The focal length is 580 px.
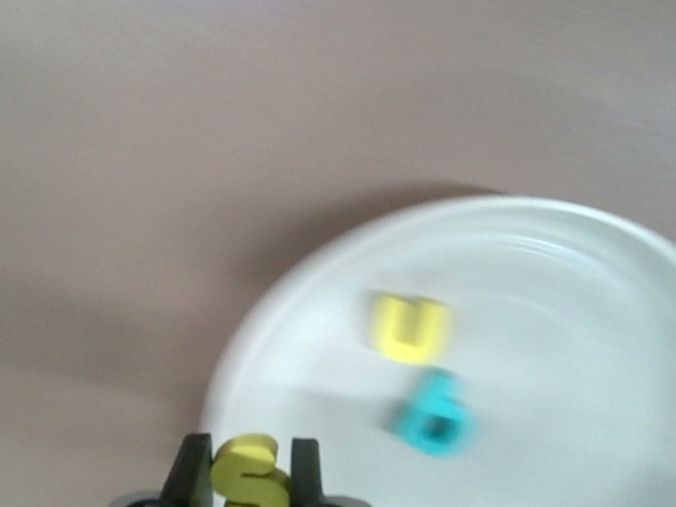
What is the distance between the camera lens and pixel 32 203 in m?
0.204

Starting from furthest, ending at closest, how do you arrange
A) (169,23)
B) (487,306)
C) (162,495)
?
(487,306) → (169,23) → (162,495)

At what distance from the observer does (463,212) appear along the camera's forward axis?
0.195 meters

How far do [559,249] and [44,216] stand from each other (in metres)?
0.186

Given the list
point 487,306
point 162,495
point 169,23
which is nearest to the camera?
point 162,495

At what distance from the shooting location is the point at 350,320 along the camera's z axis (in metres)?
0.215

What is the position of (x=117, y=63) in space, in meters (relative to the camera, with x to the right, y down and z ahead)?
(-0.076, -0.065, 0.195)

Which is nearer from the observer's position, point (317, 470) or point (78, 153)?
point (317, 470)

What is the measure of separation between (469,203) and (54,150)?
0.145 m

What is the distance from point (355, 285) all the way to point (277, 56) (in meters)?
0.084

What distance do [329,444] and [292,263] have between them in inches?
2.92

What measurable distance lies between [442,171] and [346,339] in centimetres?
7.1

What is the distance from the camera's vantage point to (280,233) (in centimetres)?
21.3

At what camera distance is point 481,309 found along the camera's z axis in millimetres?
219

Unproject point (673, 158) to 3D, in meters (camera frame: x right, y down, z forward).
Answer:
(0.120, -0.034, 0.217)

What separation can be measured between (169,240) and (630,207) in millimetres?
170

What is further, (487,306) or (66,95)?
(487,306)

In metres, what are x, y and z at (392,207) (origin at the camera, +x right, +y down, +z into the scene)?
(0.019, -0.017, 0.214)

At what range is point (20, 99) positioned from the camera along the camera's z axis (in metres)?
0.195

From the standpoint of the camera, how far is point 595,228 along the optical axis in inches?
7.98

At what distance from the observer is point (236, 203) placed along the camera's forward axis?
0.209 metres

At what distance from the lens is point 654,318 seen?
0.218 metres

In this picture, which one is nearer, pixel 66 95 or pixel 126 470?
pixel 66 95
